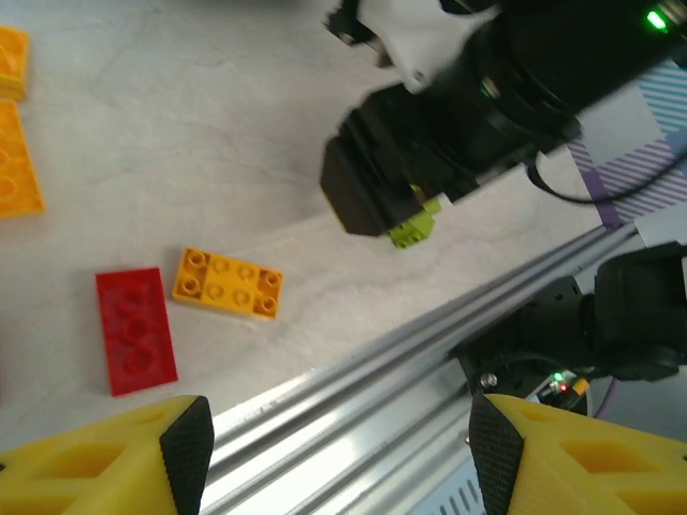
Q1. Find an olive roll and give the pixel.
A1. I can't find the olive roll in this picture.

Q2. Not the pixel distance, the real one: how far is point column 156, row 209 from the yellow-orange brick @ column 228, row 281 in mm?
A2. 66 millimetres.

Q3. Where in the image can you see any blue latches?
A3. I don't see any blue latches in this image.

